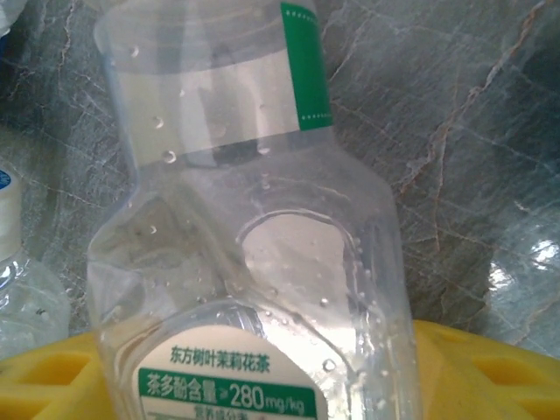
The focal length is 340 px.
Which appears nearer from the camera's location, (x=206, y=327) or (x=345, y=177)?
(x=206, y=327)

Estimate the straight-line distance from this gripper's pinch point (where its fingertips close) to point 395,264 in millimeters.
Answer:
36

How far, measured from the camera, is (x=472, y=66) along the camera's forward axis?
0.263 ft

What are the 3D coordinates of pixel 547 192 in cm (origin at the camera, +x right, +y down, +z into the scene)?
(6.5, -0.3, 8.3)

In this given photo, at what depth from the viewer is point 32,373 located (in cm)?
6.5

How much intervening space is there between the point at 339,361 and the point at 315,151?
5.4 centimetres

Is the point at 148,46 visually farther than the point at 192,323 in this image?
Yes

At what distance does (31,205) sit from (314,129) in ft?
0.36

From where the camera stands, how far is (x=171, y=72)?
0.327 feet

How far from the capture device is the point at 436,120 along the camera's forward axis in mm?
85

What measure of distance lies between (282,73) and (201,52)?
24 millimetres

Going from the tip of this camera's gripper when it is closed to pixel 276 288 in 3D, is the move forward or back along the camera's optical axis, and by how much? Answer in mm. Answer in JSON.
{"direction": "back", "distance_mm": 18}

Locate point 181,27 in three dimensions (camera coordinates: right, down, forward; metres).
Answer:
(-0.029, -0.051, 0.097)

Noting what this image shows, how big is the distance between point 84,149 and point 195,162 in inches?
1.73

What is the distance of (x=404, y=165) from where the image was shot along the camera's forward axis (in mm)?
90

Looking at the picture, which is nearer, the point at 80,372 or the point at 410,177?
the point at 80,372

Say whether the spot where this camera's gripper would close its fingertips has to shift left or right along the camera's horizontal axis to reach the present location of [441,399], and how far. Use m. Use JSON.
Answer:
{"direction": "right", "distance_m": 0.034}

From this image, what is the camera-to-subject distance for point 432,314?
0.321 ft

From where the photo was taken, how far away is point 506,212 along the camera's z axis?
8.6 centimetres

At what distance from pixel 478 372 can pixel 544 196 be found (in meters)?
0.05

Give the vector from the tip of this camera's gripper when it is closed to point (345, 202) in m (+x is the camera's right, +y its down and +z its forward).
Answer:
(0.017, -0.036, 0.001)

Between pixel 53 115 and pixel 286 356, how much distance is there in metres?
0.11

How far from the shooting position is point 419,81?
8.4 centimetres

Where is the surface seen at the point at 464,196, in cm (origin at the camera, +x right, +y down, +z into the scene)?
(4.7, -0.3, 8.8)

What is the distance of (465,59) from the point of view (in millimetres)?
80
